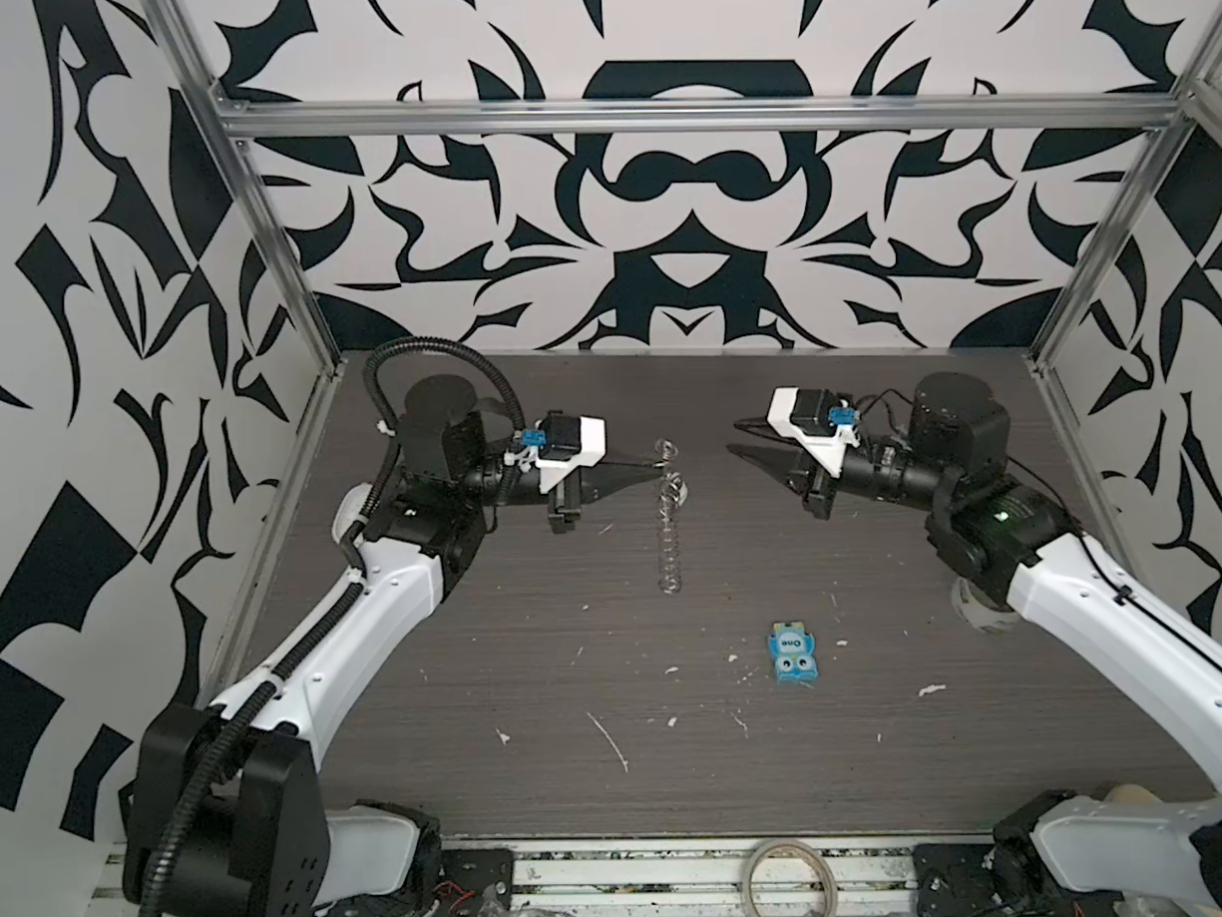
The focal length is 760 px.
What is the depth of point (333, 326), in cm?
122.2
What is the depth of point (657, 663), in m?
0.908
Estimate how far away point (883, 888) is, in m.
0.768
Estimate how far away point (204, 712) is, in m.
0.431
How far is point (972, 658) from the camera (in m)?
0.921
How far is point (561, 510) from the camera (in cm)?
63.8
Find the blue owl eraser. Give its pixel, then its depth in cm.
(795, 652), 89.9 cm
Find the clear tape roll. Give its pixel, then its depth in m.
(829, 869), 0.758 m
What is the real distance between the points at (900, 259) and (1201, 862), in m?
0.858
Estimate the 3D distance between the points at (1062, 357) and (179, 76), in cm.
131.0
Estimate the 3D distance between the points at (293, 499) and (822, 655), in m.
0.765
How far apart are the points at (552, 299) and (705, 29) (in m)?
0.455
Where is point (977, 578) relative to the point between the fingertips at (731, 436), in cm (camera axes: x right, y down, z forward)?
17.0, 10.5, -13.3
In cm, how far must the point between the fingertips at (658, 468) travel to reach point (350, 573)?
27.4
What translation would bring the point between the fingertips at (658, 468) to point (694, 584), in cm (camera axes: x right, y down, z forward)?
4.7, 16.3, 28.3
